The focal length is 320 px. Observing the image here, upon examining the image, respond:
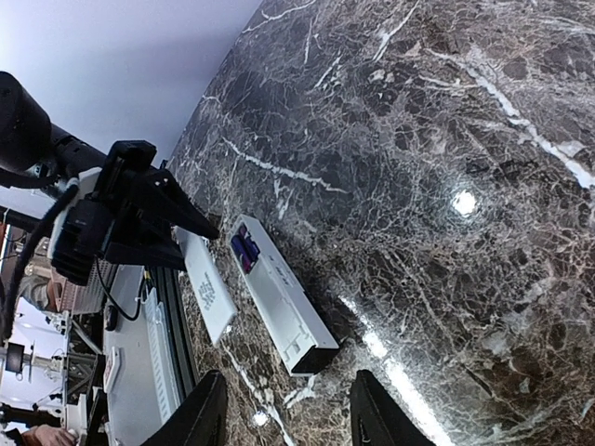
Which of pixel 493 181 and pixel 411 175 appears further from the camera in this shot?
pixel 411 175

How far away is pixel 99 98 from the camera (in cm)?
58.3

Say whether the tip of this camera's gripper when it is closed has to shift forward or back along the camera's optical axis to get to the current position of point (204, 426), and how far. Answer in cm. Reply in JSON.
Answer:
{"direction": "back", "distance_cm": 2.6}

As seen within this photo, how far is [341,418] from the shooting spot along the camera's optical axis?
161mm

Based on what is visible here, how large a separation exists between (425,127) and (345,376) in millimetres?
157

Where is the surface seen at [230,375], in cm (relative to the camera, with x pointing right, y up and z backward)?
(-5.2, -13.5, -25.9)

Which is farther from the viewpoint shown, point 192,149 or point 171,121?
point 171,121

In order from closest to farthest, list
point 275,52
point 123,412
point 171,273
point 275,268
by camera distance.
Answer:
1. point 275,268
2. point 275,52
3. point 171,273
4. point 123,412

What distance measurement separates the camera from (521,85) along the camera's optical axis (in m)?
0.130

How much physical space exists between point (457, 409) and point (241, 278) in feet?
0.707

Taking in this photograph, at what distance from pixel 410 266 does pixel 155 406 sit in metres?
0.399

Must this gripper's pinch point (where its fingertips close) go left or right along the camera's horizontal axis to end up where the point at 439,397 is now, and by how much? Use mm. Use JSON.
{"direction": "right", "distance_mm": 71}

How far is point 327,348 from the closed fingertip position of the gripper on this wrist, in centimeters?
8.4

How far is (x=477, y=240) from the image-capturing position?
0.136 m

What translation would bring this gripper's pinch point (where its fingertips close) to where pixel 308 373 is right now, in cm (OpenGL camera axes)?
(1.1, -3.9, -8.6)

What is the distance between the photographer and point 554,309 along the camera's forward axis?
0.097 meters

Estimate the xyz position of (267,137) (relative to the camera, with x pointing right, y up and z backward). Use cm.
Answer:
(-2.3, 9.3, -33.3)

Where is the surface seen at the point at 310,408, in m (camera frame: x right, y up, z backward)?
(0.014, -0.118, -0.181)

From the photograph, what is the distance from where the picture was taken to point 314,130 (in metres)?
0.268

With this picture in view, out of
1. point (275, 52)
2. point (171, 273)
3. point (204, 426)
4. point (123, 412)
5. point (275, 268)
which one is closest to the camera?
point (204, 426)

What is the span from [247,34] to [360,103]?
431mm

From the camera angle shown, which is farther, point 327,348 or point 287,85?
point 287,85

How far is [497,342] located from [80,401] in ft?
3.781

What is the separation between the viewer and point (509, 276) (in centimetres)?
11.8

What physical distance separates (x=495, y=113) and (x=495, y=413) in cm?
14.9

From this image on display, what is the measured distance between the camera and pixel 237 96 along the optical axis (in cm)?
45.3

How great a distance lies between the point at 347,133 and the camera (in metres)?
0.233
